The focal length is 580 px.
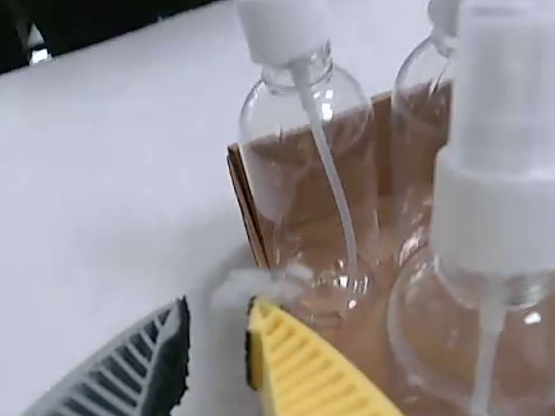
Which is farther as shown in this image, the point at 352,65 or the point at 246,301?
the point at 352,65

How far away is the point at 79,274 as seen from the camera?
262 millimetres

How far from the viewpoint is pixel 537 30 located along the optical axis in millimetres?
85

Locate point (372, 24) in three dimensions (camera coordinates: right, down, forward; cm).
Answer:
(5.7, -11.0, 35.9)

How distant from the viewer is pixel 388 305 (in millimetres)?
214

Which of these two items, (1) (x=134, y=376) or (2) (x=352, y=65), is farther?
(2) (x=352, y=65)

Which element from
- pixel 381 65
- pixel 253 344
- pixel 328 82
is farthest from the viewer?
pixel 381 65

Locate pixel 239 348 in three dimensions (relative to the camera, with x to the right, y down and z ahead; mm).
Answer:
(-15, 54, 220)

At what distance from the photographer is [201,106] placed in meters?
0.335

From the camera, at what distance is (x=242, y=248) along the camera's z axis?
10.06 inches

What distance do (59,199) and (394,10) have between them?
229mm

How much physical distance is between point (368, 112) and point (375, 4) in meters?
0.228

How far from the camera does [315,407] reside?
0.103 meters

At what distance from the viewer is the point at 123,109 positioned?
35.0 centimetres

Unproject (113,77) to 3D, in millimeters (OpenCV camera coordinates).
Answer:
(-108, -86, 377)

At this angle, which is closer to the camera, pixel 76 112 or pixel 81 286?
pixel 81 286

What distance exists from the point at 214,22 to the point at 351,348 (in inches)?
10.57

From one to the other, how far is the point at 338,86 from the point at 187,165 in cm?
15.3

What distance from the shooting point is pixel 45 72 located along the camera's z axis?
0.401 m

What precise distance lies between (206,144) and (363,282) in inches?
5.01

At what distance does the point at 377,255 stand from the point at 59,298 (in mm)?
142

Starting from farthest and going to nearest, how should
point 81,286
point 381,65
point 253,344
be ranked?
point 381,65 > point 81,286 > point 253,344

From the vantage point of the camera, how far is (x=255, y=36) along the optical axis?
147 mm
